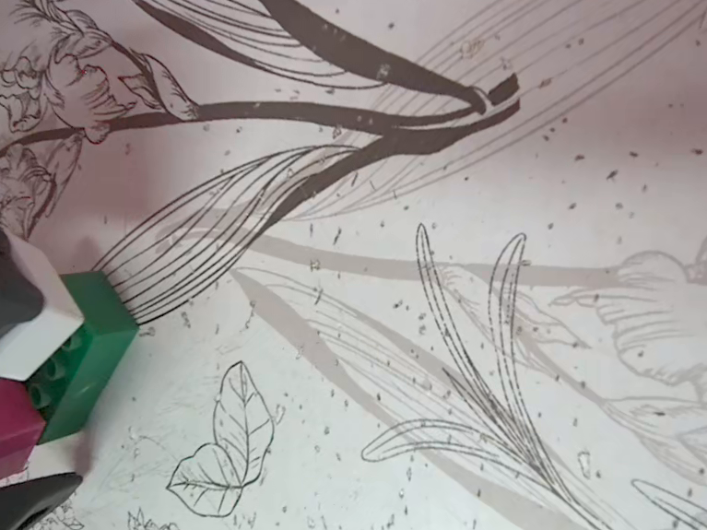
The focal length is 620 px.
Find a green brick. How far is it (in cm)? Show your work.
Position in the image: (69, 381)
Edges: (53, 439), (107, 279)
Apparent span = √((107 - 53)² + (439 - 279)²) = 169 px
True span ≈ 6.6 cm
Distance from the camera = focal length × true span / apparent span = 620 × 6.6 / 169 = 24.2 cm
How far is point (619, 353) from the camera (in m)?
0.16
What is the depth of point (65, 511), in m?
0.28
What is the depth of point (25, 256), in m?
0.19
